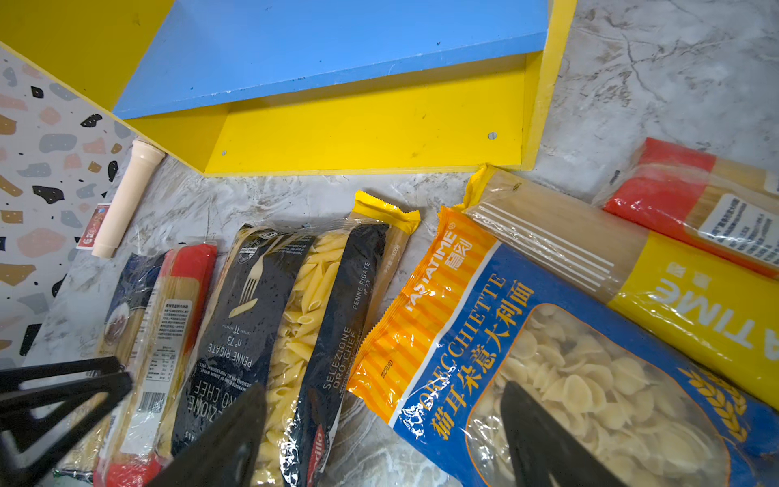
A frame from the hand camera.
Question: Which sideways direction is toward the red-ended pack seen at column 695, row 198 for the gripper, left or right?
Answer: right

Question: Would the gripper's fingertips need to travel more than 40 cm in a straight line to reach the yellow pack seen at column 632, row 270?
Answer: nope

